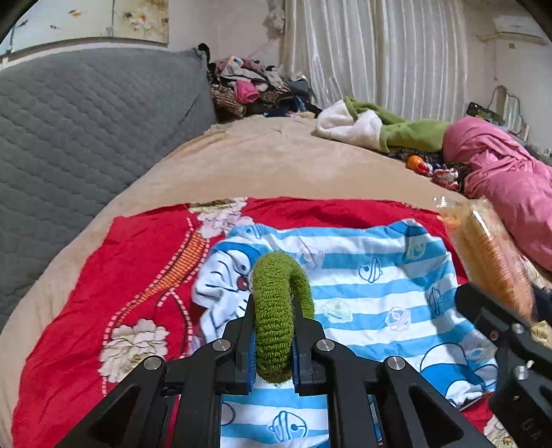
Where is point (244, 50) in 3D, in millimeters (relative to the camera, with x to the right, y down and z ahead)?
(-324, -1828, 1847)

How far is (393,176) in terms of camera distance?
1.919ft

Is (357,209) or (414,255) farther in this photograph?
(357,209)

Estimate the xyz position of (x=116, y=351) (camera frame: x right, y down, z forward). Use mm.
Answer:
(-186, 142, 184)

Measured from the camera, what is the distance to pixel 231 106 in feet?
4.56

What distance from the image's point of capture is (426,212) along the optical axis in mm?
396

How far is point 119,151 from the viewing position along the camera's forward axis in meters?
0.61

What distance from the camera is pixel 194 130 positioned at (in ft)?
3.67

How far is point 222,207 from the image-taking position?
0.43 m

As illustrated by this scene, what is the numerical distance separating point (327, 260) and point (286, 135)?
2.636ft

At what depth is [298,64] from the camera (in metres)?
1.93

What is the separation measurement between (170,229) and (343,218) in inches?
11.81

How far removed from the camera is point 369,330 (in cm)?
21.9

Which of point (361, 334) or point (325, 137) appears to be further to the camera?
point (325, 137)

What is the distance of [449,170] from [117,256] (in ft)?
2.79

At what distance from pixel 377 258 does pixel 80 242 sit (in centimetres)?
60.3

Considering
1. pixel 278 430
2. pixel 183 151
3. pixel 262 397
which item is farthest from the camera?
pixel 183 151

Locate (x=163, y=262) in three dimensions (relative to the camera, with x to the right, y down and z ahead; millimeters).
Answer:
(-169, 55, 308)

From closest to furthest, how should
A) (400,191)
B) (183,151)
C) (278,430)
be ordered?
(278,430) < (400,191) < (183,151)

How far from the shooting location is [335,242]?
0.928ft

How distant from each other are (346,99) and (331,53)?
1.49 metres

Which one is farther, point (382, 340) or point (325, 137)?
point (325, 137)

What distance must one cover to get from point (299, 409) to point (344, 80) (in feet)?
8.22
